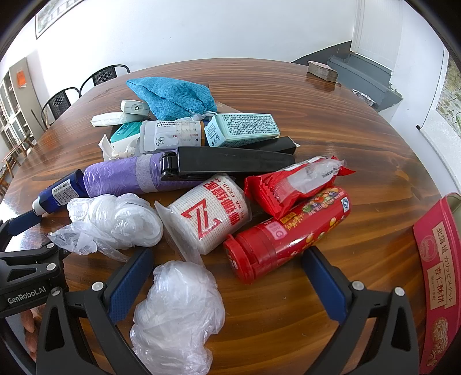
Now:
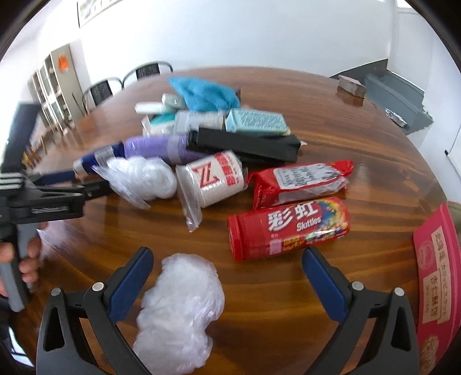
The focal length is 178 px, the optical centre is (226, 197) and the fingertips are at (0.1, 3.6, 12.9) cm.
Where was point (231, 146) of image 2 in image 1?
[224, 169]
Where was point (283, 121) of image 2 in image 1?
[273, 121]
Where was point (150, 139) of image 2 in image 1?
[113, 165]
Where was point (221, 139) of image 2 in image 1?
[212, 162]
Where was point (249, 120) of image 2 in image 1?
[237, 127]
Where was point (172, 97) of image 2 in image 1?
[132, 103]
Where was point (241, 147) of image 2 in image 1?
[237, 167]
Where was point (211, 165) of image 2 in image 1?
[206, 202]
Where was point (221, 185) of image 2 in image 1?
[224, 227]
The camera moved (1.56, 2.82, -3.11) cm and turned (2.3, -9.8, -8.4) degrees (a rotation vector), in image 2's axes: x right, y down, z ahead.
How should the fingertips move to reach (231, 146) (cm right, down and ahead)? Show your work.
In image 1: (224, 169)
Lens distortion: small
Corrected for the turn = (224, 169) rotated by (-2.3, 9.8, 8.4) degrees = (258, 178)
Disparity in y = 178 − 146 = 32 px
Pixels from centre = 178 − 197 = -19 px
Depth = (focal length × move down − pixels from centre × move ahead) ÷ disparity = (178 × 2.82 − (-19) × (-3.11)) ÷ 32 = (501.96 − 59.09) ÷ 32 = 442.87 ÷ 32 = 13.8 cm
Right of the camera = (x − centre x) × depth ÷ focal length = (231 − 226) × 13.8 ÷ 178 = 0.4 cm
Down from the camera = (y − centre y) × depth ÷ focal length = (146 − 197) × 13.8 ÷ 178 = -4.0 cm
Offset = (right, down, depth) − fingertips = (0.4, -4.0, 13.8) − (0.1, 3.6, 12.9) = (0.3, -7.6, 0.9) cm
Would the fingertips close on that exact spot? no
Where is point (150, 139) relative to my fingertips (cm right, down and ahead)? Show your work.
In image 1: (113, 165)
Lens distortion: large, but it has little effect on this depth
Corrected for the turn = (113, 165) rotated by (-2.3, 9.8, 8.4) degrees = (157, 162)
Disparity in y = 162 − 139 = 23 px
Pixels from centre = 162 − 197 = -35 px
Depth = (focal length × move down − pixels from centre × move ahead) ÷ disparity = (178 × 2.82 − (-35) × (-3.11)) ÷ 23 = (501.96 − 108.85) ÷ 23 = 393.11 ÷ 23 = 17.1 cm
Right of the camera ≈ -8.2 cm
Down from the camera ≈ -6.2 cm
Offset = (right, down, depth) − fingertips = (-8.2, -6.2, 17.1) − (0.1, 3.6, 12.9) = (-8.3, -9.8, 4.2) cm
Would the fingertips close on that exact spot? no
